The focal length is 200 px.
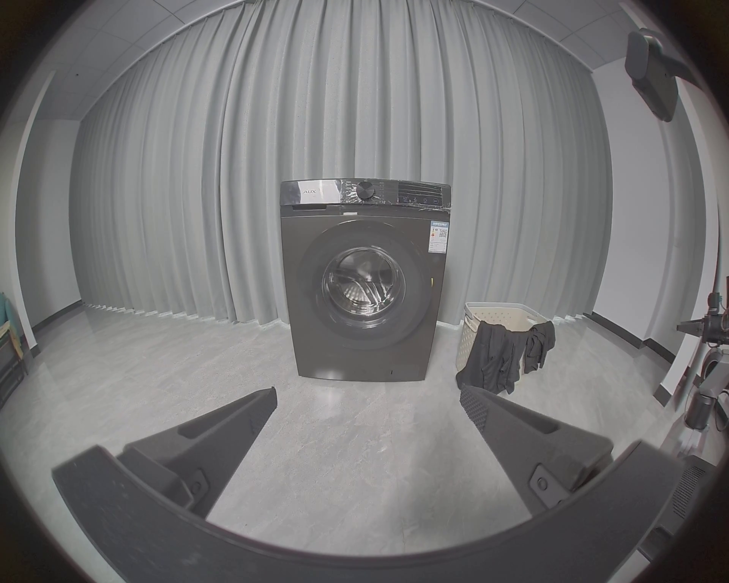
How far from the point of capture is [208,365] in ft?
2.82

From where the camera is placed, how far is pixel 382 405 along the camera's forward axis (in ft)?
2.41

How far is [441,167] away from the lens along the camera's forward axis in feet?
3.31

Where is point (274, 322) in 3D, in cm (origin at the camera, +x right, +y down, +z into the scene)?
(-64.5, 23.1, 135.1)

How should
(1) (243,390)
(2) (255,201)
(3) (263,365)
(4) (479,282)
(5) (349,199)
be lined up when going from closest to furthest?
1. (5) (349,199)
2. (1) (243,390)
3. (3) (263,365)
4. (2) (255,201)
5. (4) (479,282)

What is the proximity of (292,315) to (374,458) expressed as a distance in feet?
1.94

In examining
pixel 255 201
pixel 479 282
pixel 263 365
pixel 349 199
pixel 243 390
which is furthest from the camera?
pixel 479 282

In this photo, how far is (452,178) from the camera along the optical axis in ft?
3.58

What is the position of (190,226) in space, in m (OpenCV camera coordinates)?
(-1.222, -0.455, 1.078)

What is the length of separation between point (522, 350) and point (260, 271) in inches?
58.99

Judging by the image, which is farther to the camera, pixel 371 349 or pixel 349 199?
pixel 371 349

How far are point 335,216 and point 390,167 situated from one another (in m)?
0.70

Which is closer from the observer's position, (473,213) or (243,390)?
(243,390)

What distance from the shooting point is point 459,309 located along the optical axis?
1.30 meters

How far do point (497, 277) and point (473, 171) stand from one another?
752 millimetres

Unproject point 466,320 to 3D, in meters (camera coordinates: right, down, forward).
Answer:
(0.469, 0.136, 0.838)

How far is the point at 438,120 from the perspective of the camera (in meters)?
0.92

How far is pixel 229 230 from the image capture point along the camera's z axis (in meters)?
1.09

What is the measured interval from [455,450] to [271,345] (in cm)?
106.2

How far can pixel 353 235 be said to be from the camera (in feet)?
2.12

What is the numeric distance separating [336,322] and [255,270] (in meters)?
0.79

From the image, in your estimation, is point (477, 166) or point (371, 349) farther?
point (477, 166)

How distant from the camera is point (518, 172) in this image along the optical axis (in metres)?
1.00
